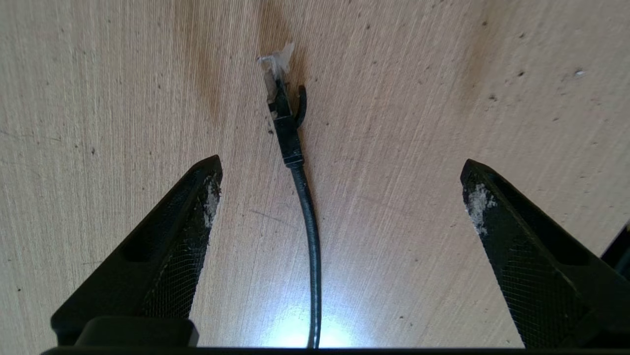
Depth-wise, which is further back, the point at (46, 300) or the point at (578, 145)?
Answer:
point at (46, 300)
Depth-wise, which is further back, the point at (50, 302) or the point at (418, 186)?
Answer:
point at (50, 302)
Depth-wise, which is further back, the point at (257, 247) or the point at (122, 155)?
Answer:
point at (257, 247)
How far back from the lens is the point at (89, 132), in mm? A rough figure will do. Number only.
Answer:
145
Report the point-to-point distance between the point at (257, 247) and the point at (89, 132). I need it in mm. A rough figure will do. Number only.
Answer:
97
